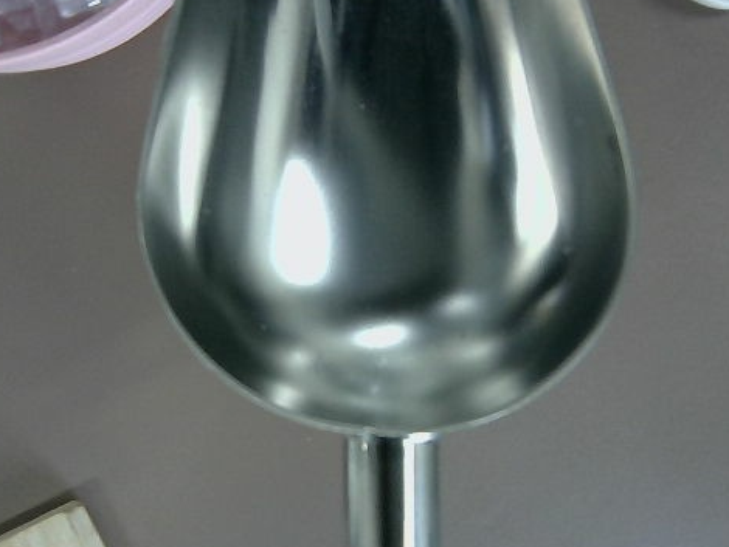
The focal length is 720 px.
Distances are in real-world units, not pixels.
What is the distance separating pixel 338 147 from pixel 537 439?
0.795ft

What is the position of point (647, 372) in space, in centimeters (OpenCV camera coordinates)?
(12.8, 4.5, 33.2)

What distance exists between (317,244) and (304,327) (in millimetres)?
15

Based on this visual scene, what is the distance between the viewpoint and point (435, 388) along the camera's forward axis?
0.12 meters

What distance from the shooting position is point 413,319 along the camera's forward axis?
12.3 centimetres

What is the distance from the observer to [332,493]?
0.33 metres

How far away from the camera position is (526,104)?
0.13 metres

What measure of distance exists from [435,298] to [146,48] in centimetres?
25.6

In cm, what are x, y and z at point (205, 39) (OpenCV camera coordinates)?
(-3.0, -4.4, 13.4)

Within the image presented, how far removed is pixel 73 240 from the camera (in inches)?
12.98

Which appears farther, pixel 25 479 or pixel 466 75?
pixel 25 479

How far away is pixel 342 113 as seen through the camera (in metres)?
0.13

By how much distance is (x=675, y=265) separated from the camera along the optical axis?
330mm

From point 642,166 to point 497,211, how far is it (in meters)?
0.23

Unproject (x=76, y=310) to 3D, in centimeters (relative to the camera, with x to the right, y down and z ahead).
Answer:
(-13.5, 1.7, 33.1)

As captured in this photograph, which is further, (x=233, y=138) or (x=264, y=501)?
(x=264, y=501)

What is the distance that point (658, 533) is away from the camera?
1.095ft

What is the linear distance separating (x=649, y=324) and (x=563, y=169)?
22.1 centimetres

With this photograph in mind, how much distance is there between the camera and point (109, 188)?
32.9 cm

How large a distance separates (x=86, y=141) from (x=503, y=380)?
267 millimetres

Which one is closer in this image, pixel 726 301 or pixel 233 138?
pixel 233 138
